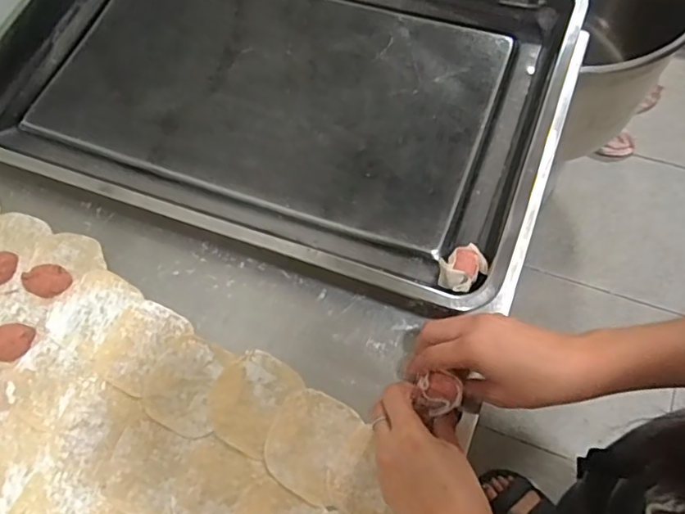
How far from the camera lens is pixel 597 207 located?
4.446ft

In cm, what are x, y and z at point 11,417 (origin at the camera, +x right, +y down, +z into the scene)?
(-28.2, 13.7, 47.7)

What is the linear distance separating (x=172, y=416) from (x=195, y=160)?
0.846 feet

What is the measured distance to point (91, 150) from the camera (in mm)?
588

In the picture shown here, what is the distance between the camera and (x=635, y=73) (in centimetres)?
84.8

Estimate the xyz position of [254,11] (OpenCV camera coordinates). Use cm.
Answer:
(-10.2, -28.3, 64.7)

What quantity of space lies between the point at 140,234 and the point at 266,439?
0.781ft

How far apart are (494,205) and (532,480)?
0.822 metres

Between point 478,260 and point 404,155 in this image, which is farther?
point 404,155

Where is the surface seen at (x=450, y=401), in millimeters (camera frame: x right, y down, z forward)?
(83, 111, 430)

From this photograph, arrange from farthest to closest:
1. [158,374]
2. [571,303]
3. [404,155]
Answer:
1. [571,303]
2. [404,155]
3. [158,374]

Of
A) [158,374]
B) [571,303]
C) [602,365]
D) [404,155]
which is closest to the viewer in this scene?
[602,365]

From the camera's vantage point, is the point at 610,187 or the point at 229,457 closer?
the point at 229,457

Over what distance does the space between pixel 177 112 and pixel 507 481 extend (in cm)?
93.8

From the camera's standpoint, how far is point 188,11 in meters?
0.658

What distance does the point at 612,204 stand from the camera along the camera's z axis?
1358 mm

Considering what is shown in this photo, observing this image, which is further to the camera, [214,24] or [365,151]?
[214,24]

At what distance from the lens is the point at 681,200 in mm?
1359

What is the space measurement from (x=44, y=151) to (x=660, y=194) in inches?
52.85

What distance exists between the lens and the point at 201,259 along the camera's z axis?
20.93 inches

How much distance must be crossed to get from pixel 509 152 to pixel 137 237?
37.3 cm

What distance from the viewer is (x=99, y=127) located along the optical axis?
60.1cm

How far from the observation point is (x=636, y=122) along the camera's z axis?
1.442 m
